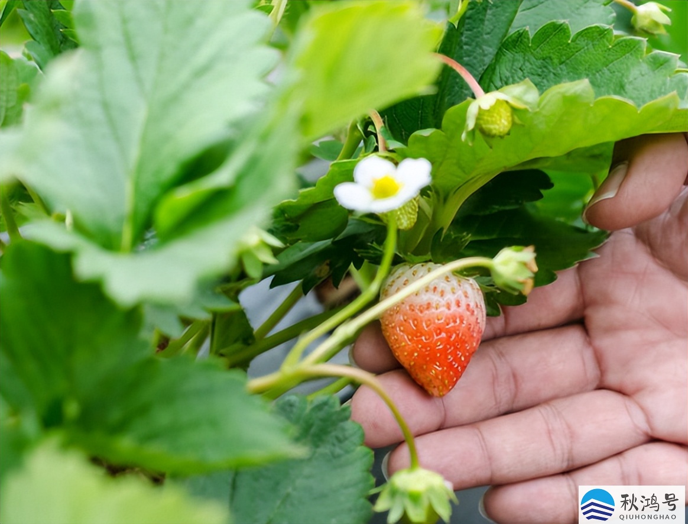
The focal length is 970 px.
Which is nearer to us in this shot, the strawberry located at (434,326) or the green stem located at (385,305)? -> green stem
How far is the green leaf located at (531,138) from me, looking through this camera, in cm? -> 29.1
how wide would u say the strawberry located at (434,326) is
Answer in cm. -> 3.4
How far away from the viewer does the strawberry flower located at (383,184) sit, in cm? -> 25.6
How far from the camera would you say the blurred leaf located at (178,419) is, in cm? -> 20.2
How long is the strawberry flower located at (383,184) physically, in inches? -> 1.0
